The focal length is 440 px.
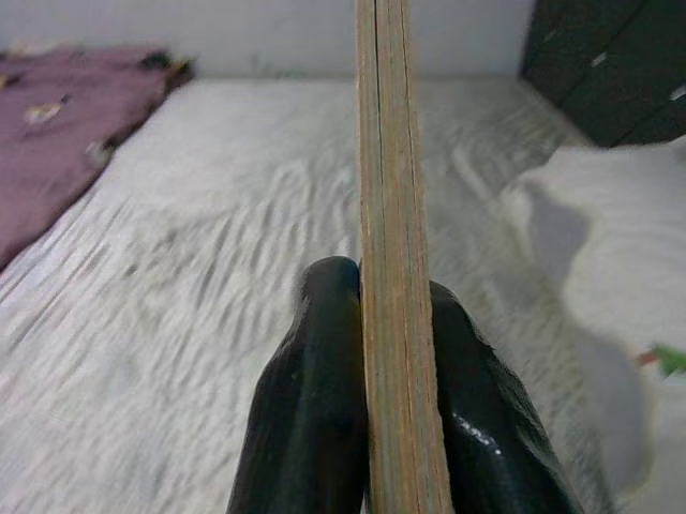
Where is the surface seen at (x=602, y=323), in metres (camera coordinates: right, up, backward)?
(0.273, -0.072, -0.461)

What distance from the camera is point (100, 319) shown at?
59.9 centimetres

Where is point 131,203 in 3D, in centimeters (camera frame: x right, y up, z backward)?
(-41.2, 10.0, -82.8)

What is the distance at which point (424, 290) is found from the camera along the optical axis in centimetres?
6.8

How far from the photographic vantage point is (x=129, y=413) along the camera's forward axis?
0.487 metres

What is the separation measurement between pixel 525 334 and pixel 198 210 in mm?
596

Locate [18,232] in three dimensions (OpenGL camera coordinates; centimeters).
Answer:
(-55.3, 3.9, -72.8)

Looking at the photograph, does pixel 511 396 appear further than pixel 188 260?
No

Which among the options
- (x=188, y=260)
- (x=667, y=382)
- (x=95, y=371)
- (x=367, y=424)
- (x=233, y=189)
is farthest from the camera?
(x=233, y=189)

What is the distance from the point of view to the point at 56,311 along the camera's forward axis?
612mm

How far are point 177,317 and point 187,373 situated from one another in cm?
10.0

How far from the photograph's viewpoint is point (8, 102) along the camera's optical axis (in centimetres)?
116.2

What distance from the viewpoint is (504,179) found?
901 mm

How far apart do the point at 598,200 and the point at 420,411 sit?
0.614 metres

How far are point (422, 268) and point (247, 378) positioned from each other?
493 mm

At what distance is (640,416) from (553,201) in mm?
329

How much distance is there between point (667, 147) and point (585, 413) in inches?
17.52

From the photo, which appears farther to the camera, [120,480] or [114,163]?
[114,163]

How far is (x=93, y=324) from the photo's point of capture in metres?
0.592

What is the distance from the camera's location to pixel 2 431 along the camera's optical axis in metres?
0.474

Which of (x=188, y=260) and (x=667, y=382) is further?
(x=188, y=260)

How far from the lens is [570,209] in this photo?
0.596 meters

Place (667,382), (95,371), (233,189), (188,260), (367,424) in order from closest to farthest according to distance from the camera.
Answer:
(367,424), (667,382), (95,371), (188,260), (233,189)
